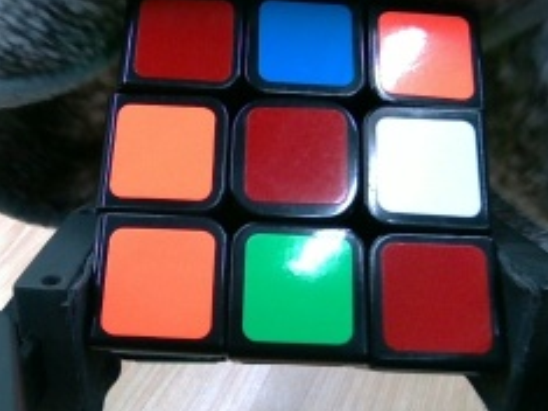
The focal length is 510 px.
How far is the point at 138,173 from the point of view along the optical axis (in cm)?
8.3

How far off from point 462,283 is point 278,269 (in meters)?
0.030

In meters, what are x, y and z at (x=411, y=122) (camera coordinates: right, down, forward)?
(0.023, -0.014, 0.090)

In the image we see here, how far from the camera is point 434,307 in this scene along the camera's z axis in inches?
3.24

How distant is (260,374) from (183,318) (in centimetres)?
16.7

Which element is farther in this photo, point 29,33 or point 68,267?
point 29,33

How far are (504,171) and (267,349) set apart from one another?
94 mm

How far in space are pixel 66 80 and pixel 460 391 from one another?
7.81 inches

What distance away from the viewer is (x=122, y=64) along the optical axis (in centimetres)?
8.8

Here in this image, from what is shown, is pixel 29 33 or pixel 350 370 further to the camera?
pixel 350 370

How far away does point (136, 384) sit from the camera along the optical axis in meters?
0.231

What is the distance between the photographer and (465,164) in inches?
3.51

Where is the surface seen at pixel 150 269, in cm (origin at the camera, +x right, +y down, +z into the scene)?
(-2.0, 1.0, 8.0)

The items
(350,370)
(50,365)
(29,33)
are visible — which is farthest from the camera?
(350,370)

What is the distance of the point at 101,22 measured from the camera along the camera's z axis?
110 mm

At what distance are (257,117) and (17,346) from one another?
52 millimetres

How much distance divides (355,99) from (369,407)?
0.546ft

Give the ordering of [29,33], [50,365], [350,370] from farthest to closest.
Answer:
[350,370] → [29,33] → [50,365]

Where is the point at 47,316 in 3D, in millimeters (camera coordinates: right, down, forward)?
(-33, 16, 71)

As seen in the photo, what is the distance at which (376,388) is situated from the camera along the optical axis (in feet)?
0.737

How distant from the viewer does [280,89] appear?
8.9 centimetres

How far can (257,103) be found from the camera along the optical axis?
3.49 inches

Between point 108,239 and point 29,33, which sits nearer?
point 108,239
